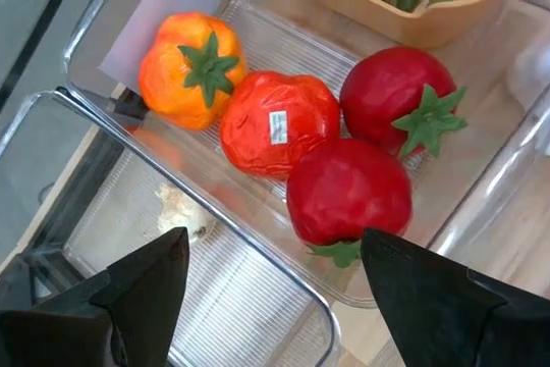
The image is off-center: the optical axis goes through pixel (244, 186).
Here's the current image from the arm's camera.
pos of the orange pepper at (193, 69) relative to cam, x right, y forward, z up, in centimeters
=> (-3.4, 21.8, 7.7)
